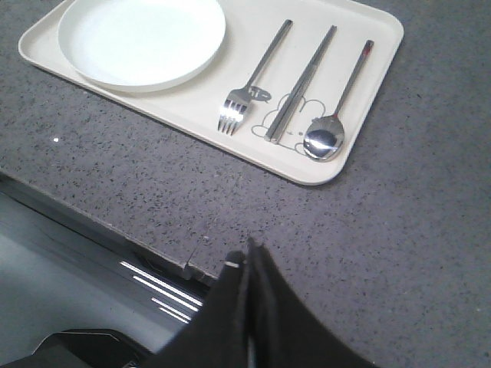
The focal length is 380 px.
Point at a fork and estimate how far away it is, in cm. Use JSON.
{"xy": [235, 103], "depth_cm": 37.7}
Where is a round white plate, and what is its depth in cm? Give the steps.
Pixel: (128, 45)
Opposite edges: (60, 46), (219, 46)
Span in pixels = 219 − 60 = 159 px
Actual span ≈ 17.1 cm
Depth = focal length × actual span ÷ span in pixels = 380 × 17.1 ÷ 159 = 40.9 cm
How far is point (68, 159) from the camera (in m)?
0.356
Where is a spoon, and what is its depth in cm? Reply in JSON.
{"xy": [324, 134], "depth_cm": 36.2}
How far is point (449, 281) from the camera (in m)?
0.305
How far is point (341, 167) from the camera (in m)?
0.342
